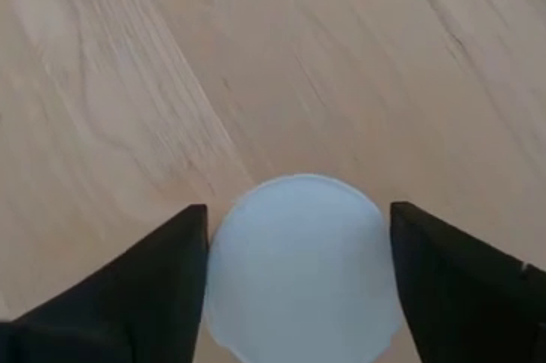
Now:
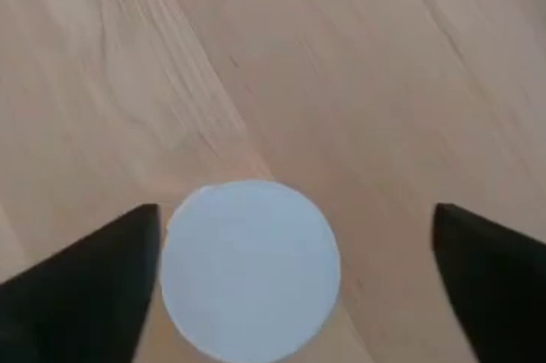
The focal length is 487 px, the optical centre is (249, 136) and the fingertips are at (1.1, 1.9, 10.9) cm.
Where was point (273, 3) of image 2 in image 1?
[267, 14]
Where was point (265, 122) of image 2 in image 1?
[260, 143]
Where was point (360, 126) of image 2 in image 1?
[364, 146]
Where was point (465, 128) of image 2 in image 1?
[480, 144]
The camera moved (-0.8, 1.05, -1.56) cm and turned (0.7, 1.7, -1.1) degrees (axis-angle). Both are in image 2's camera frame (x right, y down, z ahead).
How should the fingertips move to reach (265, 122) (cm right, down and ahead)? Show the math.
Match in image 1: (260, 143)
Lens distortion: small
Corrected for the turn = (260, 143) rotated by (-0.7, -1.7, 1.1) degrees = (245, 149)
Shift in y = 149 - 122 = 27 px
Pixels from centre = 149 - 136 = 13 px
Depth = (focal length * move down - pixels from centre * move ahead) / shift = (487 * 1.05 - 13 * (-1.56)) / 27 = (511.35 - (-20.28)) / 27 = 531.63 / 27 = 19.7 cm
Right of the camera = (x - centre x) * depth / focal length = (265 - 249) * 19.7 / 487 = 0.6 cm
Down from the camera = (y - centre y) * depth / focal length = (122 - 136) * 19.7 / 487 = -0.6 cm
From the fingertips = (right, down, depth) - fingertips = (0.6, -0.6, 19.7) - (1.1, 1.9, 10.9) = (-0.5, -2.5, 8.8) cm
Would the fingertips close on that exact spot? no
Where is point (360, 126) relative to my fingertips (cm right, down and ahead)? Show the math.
Match in image 1: (364, 146)
Lens distortion: small
Corrected for the turn = (364, 146) rotated by (-0.7, -1.7, 1.1) degrees = (349, 154)
Shift in y = 154 - 126 = 28 px
Pixels from centre = 154 - 136 = 18 px
Depth = (focal length * move down - pixels from centre * move ahead) / shift = (487 * 1.05 - 18 * (-1.56)) / 28 = (511.35 - (-28.08)) / 28 = 539.43 / 28 = 19.3 cm
Right of the camera = (x - centre x) * depth / focal length = (360 - 249) * 19.3 / 487 = 4.4 cm
Down from the camera = (y - centre y) * depth / focal length = (126 - 136) * 19.3 / 487 = -0.4 cm
From the fingertips = (right, down, depth) - fingertips = (4.4, -0.4, 19.3) - (1.1, 1.9, 10.9) = (3.3, -2.3, 8.4) cm
Would the fingertips close on that exact spot? no
